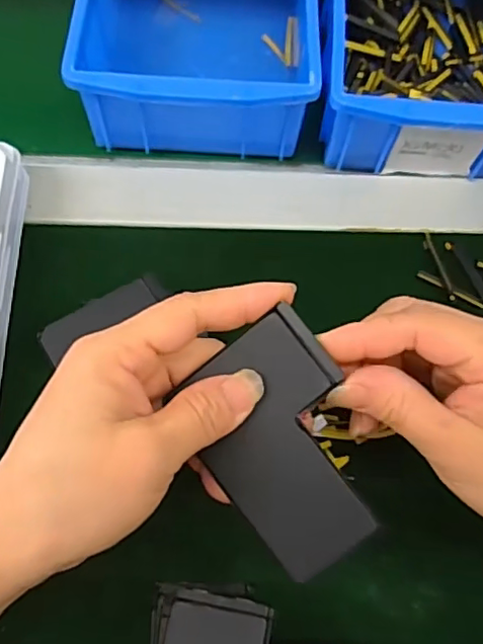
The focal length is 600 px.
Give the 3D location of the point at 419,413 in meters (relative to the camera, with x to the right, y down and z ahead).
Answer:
(0.067, 0.035, 0.223)

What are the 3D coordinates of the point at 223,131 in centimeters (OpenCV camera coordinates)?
(-1.1, -11.0, 35.0)

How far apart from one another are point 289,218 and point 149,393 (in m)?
0.162

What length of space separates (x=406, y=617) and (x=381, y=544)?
33mm

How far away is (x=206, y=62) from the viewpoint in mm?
389

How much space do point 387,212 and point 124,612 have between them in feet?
0.841

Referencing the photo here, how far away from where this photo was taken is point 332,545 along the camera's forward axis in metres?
0.223

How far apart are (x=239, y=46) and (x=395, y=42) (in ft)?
0.332

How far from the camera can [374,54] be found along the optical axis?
39.3 centimetres

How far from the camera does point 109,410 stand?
0.659 feet

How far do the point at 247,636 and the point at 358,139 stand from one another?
259mm

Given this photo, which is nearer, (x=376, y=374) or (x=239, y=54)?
(x=376, y=374)

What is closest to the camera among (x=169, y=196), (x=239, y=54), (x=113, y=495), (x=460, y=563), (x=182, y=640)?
(x=113, y=495)

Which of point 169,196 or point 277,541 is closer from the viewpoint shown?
point 277,541

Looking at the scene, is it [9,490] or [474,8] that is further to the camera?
[474,8]

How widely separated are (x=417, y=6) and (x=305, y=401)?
326 mm

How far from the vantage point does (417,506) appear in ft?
0.940

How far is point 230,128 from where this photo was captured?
1.143 ft

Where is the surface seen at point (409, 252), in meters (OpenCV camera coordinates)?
(0.097, -0.039, 0.345)

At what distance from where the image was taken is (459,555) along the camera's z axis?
10.90 inches

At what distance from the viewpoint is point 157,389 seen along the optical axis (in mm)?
227

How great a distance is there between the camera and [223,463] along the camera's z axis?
0.768ft

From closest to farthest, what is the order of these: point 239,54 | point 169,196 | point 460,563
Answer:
1. point 460,563
2. point 169,196
3. point 239,54
